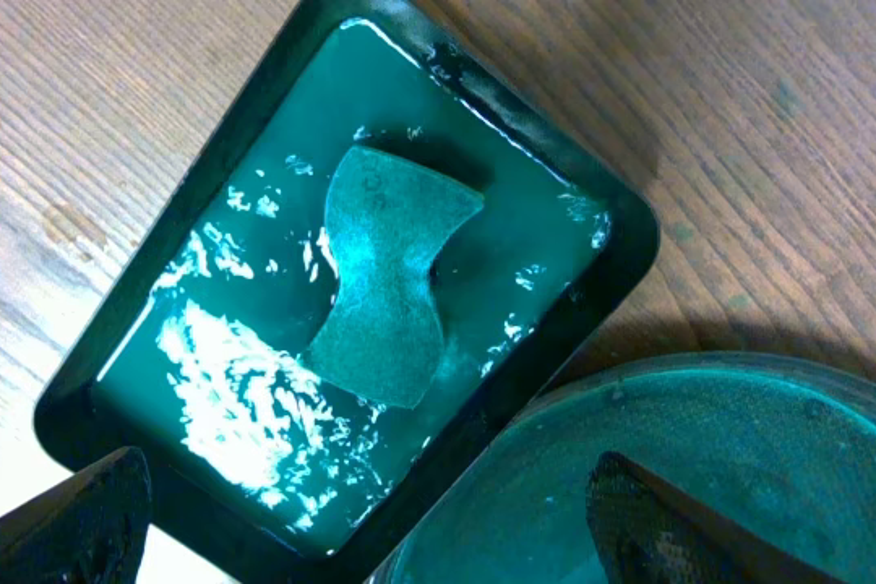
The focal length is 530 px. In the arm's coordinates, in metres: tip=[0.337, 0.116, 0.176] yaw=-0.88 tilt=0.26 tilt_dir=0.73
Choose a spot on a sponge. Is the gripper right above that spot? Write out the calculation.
Sponge: pixel (399, 208)
Spot straight below the gripper: (369, 297)
Gap right in the image ≈ 0.014 m
Gap up in the image ≈ 0.043 m
Image right, in the arm's axes = (cos(yaw), sin(yaw)) = (cos(-0.88), sin(-0.88)) = (0.637, -0.771)
Image up, in the arm's axes = (-sin(yaw), cos(yaw)) = (0.771, 0.637)
Move = gap right * image right + gap up * image up = 0.014 * (0.637, -0.771) + 0.043 * (0.771, 0.637) = (0.042, 0.017) m
Target = tip + move = (0.337, 0.116) + (0.042, 0.017) = (0.379, 0.133) m
Distance to move = sqrt(0.042^2 + 0.017^2) = 0.045 m
Lined up (within 0.02 m)? 0.045 >= 0.02, so no
